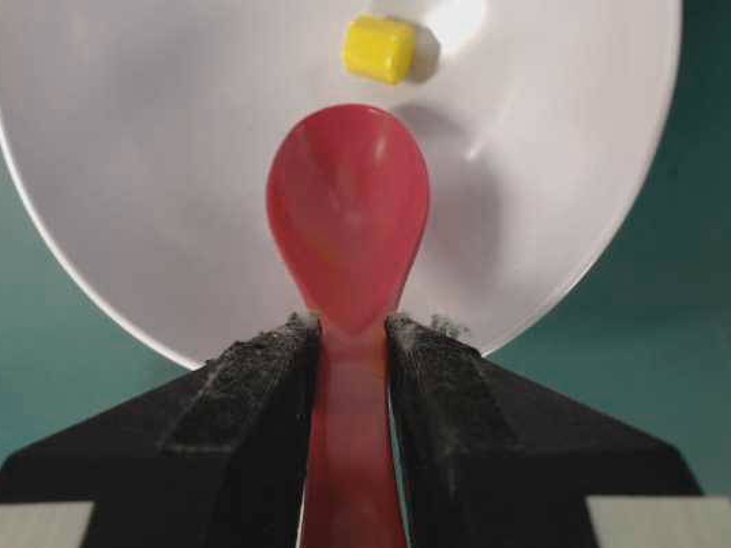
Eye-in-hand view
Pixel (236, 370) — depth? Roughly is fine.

12 centimeters

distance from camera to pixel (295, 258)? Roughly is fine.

18 centimeters

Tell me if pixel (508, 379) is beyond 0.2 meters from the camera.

no

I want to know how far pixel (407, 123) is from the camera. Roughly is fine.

23 centimeters

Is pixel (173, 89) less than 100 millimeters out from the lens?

no

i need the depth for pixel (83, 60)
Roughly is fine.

22 centimeters

